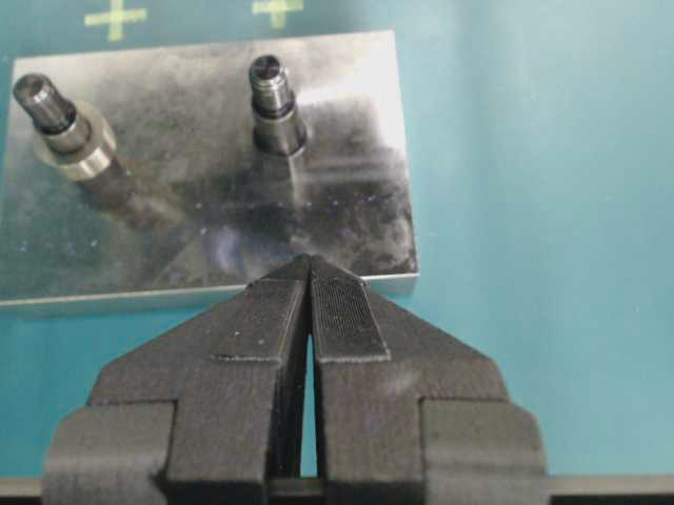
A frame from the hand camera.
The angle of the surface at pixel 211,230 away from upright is 89 deg.
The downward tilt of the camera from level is 72 deg.
